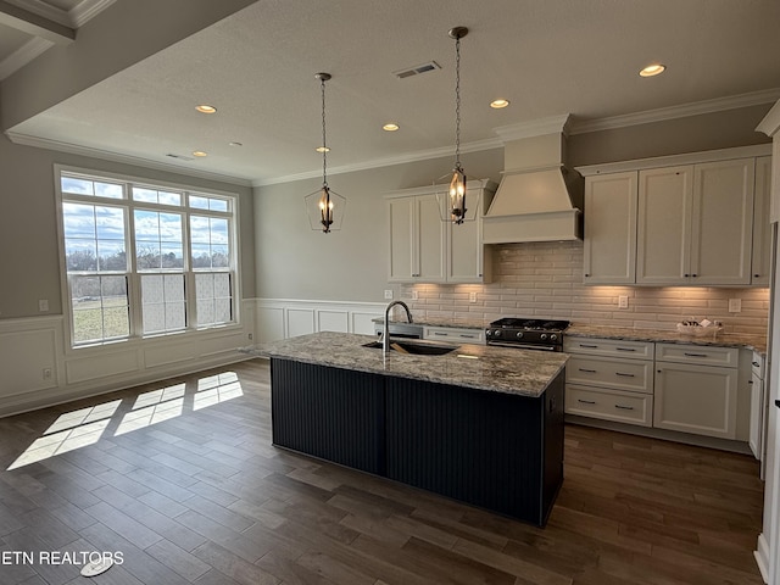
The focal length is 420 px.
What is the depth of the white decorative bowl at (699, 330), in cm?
366.8
